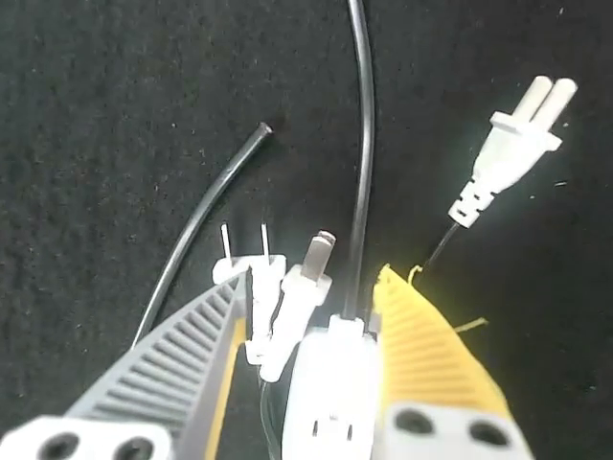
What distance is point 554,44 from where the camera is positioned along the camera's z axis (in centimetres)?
14.3

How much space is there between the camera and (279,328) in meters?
0.14

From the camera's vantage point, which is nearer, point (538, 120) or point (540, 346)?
point (538, 120)

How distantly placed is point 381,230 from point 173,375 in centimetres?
8.7

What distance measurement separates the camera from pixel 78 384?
0.16m

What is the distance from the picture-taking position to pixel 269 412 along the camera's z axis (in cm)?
15.9

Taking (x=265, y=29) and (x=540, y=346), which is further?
(x=540, y=346)

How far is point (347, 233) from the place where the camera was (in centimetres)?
15.0

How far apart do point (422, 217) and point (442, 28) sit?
6.1cm

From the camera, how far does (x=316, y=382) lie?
13.4 cm

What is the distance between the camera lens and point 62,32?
0.443ft

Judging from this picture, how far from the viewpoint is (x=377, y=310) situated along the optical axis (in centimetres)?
11.4

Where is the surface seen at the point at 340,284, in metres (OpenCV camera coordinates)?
(0.016, 0.021, 0.154)

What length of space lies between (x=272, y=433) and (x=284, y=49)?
0.438 feet

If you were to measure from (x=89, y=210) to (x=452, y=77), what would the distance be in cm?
12.7

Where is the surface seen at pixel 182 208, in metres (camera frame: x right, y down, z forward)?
(-0.038, -0.005, 0.146)

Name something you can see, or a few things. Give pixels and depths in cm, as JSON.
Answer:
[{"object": "flat-pronged plug", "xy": [506, 153], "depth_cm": 14.0}, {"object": "white thin-pronged plug", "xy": [265, 286], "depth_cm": 14.3}, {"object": "white outlet socket", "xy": [330, 393], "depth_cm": 13.4}]
